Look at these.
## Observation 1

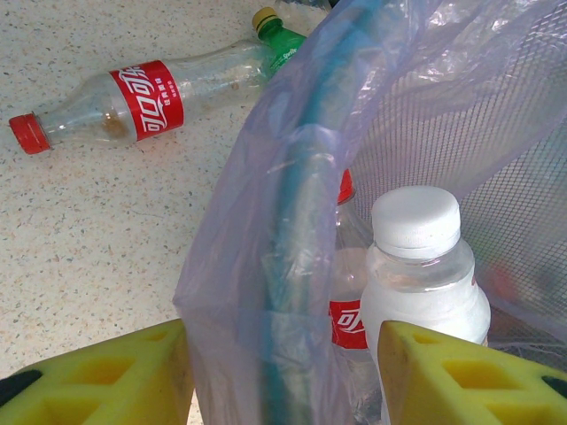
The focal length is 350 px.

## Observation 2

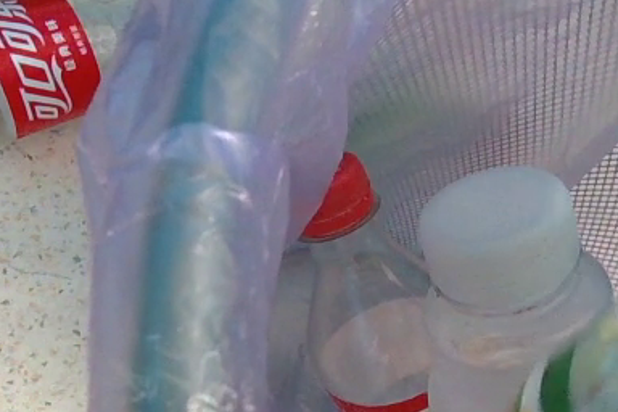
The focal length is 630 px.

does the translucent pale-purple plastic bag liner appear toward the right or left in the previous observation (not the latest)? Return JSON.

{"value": "right"}

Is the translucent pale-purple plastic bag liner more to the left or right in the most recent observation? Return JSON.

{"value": "left"}

